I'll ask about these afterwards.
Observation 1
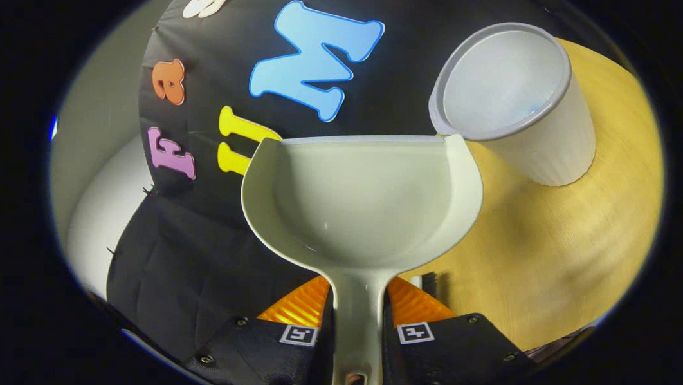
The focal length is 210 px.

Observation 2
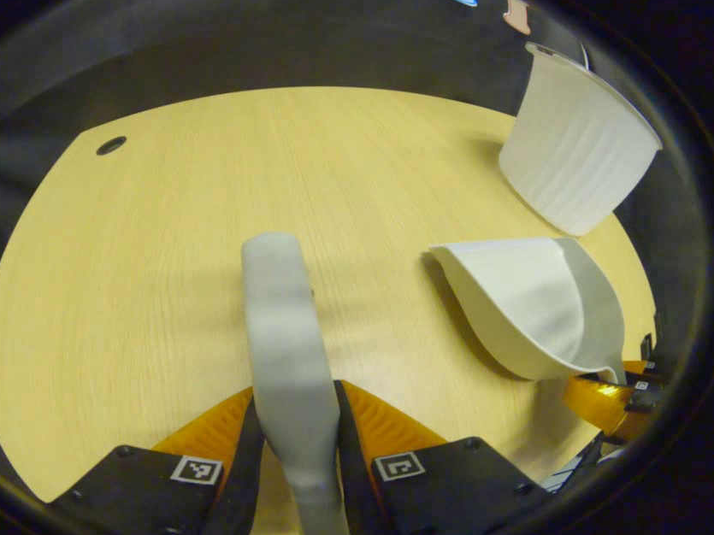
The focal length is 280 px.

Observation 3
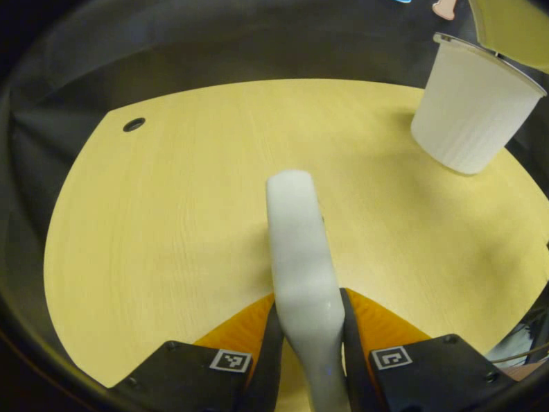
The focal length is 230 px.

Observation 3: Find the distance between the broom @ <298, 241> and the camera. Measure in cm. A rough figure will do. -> about 13 cm
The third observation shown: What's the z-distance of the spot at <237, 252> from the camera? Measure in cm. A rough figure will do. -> about 26 cm
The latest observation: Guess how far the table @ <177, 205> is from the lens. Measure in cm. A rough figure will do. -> about 30 cm
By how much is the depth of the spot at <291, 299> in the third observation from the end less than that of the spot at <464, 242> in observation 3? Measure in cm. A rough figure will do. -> 14 cm
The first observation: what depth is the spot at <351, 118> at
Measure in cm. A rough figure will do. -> about 59 cm
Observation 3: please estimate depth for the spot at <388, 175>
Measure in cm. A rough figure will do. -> about 33 cm
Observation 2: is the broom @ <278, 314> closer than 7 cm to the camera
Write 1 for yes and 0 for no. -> 0
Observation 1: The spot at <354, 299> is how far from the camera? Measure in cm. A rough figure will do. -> about 10 cm
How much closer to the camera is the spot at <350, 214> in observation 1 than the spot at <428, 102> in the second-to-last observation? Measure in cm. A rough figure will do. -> 31 cm
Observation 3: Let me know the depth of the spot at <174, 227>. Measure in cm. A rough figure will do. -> about 28 cm
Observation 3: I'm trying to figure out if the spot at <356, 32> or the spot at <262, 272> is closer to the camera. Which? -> the spot at <262, 272>
